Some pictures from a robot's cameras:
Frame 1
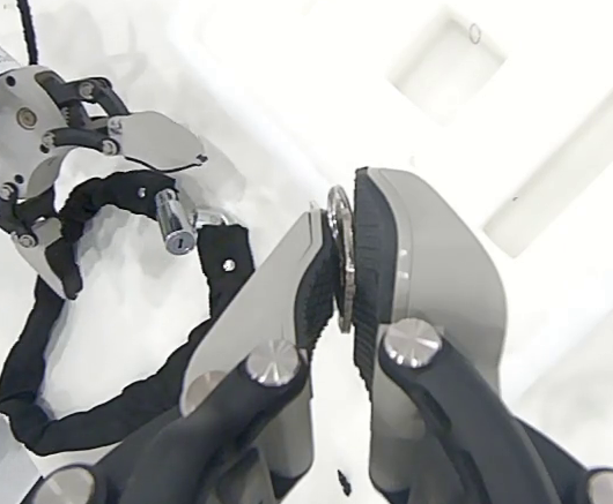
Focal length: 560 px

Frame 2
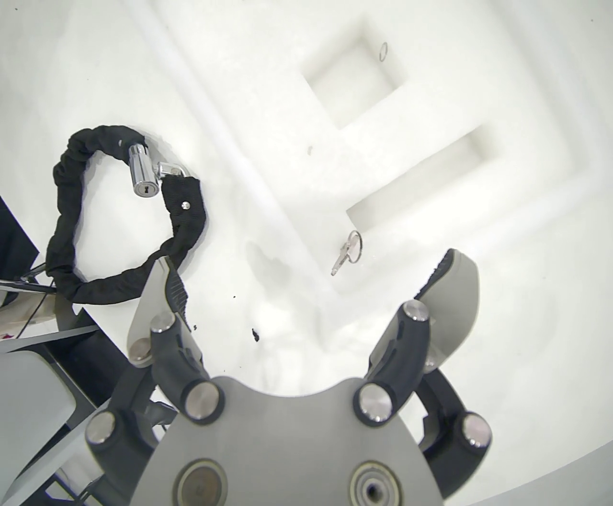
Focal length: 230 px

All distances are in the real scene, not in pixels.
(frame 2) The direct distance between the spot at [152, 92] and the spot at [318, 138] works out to 176 millimeters.
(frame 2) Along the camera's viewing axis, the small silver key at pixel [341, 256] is 167 millimeters out.
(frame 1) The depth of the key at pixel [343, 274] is 125 millimeters.
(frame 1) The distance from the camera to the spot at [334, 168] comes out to 305 millimeters.
